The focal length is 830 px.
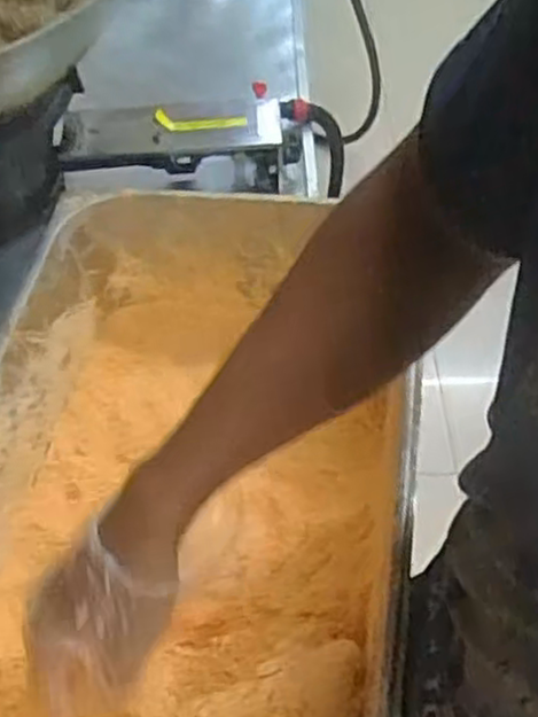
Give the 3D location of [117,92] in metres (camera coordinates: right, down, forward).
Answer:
(-0.194, -0.339, 1.055)

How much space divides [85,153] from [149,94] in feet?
0.675

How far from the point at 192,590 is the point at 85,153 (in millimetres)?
502

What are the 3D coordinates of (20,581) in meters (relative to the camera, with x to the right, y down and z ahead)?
(-0.194, 0.173, 0.635)

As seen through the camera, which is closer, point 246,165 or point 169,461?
point 169,461

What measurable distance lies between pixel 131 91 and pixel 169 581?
0.771 m

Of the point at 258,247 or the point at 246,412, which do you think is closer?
the point at 246,412

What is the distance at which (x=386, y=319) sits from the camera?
0.497 meters

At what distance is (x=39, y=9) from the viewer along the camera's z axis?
716 mm

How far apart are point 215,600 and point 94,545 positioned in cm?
20.3

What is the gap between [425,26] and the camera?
2.679m

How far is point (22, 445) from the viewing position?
2.216 feet

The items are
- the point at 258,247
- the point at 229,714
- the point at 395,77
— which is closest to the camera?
the point at 229,714

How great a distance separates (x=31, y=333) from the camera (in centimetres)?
67.3

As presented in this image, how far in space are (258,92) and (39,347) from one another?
466 mm

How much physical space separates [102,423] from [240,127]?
385mm

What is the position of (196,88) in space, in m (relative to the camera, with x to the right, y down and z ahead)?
(-0.096, -0.355, 1.097)

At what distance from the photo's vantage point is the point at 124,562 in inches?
18.00

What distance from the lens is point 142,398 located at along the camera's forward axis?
77.0 cm

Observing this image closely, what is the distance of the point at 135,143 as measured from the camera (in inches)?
36.04

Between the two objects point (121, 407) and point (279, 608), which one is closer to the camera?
point (279, 608)

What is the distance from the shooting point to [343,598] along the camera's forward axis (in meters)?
0.596

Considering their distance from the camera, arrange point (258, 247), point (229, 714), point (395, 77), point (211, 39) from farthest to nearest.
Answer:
1. point (395, 77)
2. point (211, 39)
3. point (258, 247)
4. point (229, 714)
